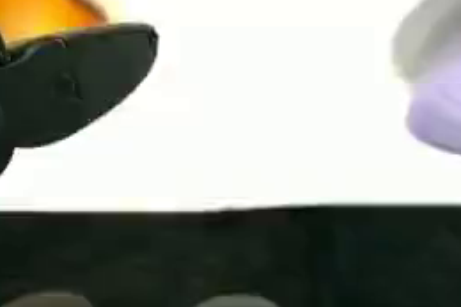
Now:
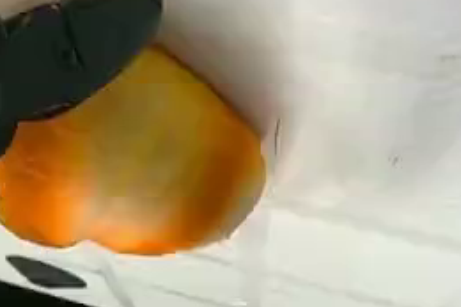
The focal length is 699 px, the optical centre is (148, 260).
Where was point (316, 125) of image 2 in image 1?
[144, 10]
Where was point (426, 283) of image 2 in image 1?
[244, 110]
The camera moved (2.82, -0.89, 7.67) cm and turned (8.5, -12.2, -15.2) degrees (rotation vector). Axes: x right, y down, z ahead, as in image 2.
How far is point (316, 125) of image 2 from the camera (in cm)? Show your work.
In image 1: (144, 10)
Lens distortion: small
With the camera's turn undone = (144, 10) rotated by (-8.5, 12.2, 15.2) degrees = (343, 142)
Parallax in x = 343 - 316 = 27 px
Pixels from centre = 343 - 148 = 195 px
Depth = (focal length * move right - pixels from centre * move ahead) / parallax = (699 * 2.82 - 195 * 7.67) / 27 = (1971.18 - 1495.65) / 27 = 475.53 / 27 = 17.6 cm
